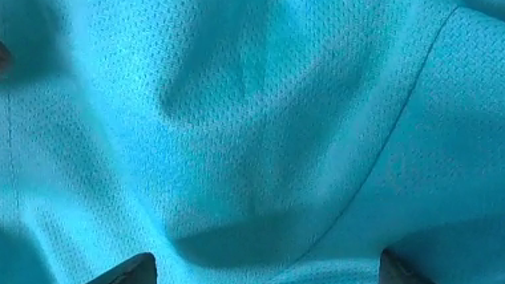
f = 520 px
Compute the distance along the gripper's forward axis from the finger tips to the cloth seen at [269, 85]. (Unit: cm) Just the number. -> 2.4
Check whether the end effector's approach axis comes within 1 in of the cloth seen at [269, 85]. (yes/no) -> No
